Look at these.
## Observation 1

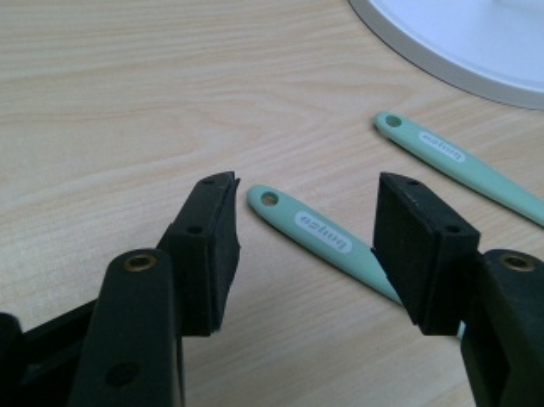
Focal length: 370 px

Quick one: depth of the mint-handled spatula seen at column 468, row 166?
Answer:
168 millimeters
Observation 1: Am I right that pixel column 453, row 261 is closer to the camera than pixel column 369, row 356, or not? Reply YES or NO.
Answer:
YES
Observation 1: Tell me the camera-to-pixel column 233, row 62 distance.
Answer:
191 millimeters
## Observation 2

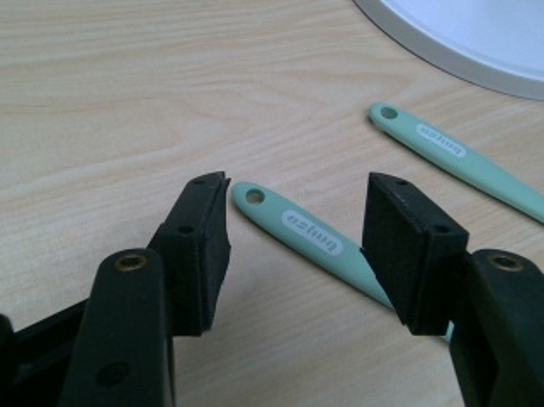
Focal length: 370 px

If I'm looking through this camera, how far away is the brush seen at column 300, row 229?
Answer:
131 millimeters
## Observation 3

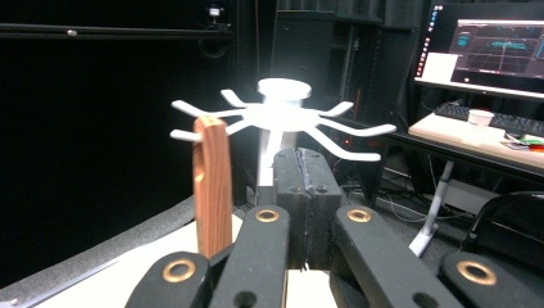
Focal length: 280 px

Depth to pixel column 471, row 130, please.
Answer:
1126 millimeters
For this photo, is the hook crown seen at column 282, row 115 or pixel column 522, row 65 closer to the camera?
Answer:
the hook crown seen at column 282, row 115
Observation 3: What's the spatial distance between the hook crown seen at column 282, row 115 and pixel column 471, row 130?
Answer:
1283 millimeters
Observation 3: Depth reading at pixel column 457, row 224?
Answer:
1733 millimeters
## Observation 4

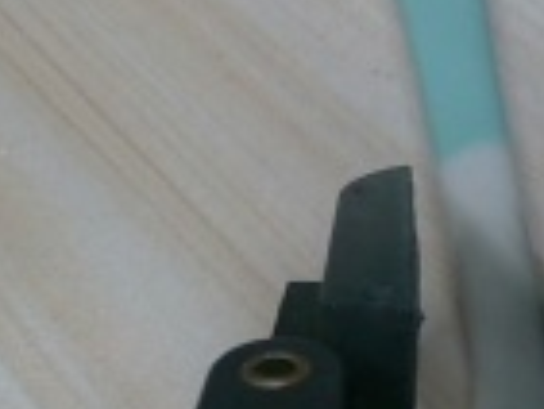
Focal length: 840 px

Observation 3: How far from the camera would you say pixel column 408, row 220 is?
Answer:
1749 millimeters
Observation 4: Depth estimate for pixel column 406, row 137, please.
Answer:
128 millimeters
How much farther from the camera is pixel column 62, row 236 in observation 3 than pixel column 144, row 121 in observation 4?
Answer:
992 millimeters
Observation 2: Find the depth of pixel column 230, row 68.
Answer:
175 millimeters
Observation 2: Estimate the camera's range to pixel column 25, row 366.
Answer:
62 millimeters
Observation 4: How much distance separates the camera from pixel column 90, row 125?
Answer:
146 millimeters
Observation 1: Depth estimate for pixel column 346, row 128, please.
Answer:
180 millimeters
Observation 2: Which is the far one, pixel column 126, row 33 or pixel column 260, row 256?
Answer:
pixel column 126, row 33
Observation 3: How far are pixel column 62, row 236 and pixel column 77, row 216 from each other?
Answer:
96 millimeters
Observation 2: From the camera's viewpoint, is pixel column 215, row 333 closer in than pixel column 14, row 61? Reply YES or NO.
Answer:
YES
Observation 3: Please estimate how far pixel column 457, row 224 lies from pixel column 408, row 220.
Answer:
302 millimeters
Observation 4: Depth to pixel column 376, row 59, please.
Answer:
135 millimeters
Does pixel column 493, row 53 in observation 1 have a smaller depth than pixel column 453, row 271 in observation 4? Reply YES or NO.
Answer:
NO
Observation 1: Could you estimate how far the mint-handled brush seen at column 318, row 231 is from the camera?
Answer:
139 millimeters
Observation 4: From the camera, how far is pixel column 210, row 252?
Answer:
130 millimeters
